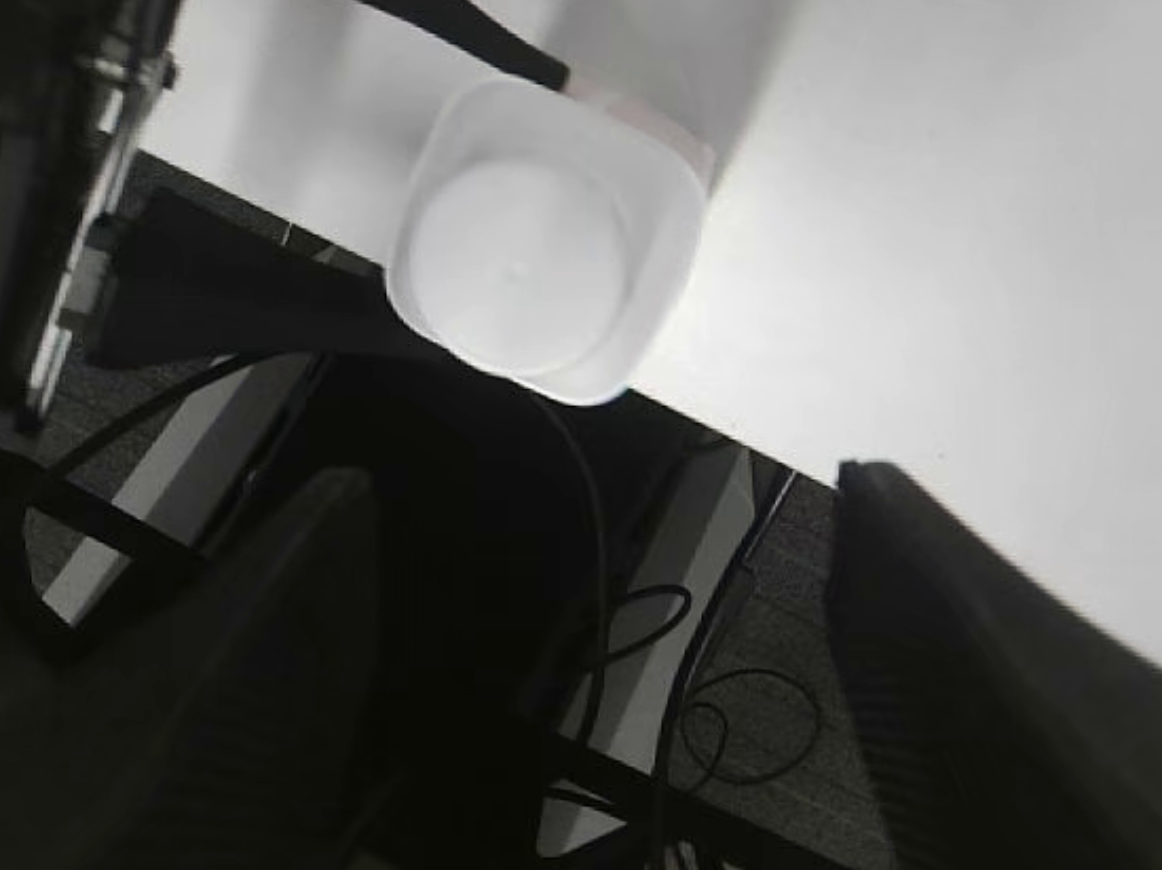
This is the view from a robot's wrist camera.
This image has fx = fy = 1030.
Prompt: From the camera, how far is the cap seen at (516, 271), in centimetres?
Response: 18.5 cm

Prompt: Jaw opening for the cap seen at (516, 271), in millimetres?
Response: 60 mm

